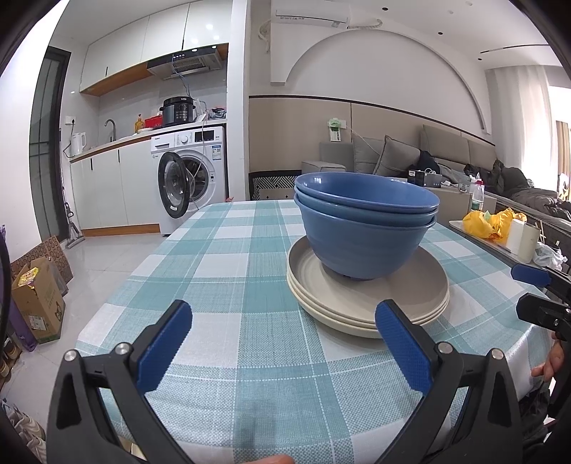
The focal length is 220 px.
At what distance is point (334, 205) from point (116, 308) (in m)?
0.273

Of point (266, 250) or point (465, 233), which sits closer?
point (266, 250)

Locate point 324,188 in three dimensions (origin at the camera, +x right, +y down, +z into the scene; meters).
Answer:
(0.055, -0.065, 0.287)

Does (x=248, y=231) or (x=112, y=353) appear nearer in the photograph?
(x=112, y=353)

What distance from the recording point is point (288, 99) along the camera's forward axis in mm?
1848

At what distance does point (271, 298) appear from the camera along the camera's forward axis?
0.246 meters

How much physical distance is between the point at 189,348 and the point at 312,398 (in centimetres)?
11.6

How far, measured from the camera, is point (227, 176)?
160.6 centimetres

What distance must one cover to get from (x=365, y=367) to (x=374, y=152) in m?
1.997

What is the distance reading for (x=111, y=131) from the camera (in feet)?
5.632

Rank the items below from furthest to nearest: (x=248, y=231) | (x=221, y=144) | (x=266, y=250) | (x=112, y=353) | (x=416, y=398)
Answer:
1. (x=221, y=144)
2. (x=248, y=231)
3. (x=266, y=250)
4. (x=416, y=398)
5. (x=112, y=353)

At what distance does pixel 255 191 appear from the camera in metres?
2.145

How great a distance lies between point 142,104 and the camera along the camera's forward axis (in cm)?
169.6

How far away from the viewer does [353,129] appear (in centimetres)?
198.4

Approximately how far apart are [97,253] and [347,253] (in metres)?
2.019

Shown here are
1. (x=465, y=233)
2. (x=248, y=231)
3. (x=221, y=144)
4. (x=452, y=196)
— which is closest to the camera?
(x=248, y=231)

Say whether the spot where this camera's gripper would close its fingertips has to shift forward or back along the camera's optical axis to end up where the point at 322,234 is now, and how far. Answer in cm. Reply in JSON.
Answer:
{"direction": "forward", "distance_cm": 7.3}

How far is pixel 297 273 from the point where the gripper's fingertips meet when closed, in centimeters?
11.6

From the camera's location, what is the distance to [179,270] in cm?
30.1

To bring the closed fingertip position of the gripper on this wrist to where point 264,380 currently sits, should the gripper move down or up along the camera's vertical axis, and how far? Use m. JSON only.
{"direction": "down", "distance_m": 0.076}

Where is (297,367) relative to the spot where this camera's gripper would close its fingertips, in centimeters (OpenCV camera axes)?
(1.1, 7.1, 2.5)

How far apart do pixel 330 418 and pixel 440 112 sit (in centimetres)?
315.3

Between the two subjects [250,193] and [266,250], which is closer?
[266,250]

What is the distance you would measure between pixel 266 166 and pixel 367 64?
1656mm

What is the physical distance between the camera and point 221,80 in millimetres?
1738

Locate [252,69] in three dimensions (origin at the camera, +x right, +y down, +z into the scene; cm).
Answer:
(-31.9, -168.0, 170.4)

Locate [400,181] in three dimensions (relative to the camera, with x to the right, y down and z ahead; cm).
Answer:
(16.3, -7.7, 26.8)
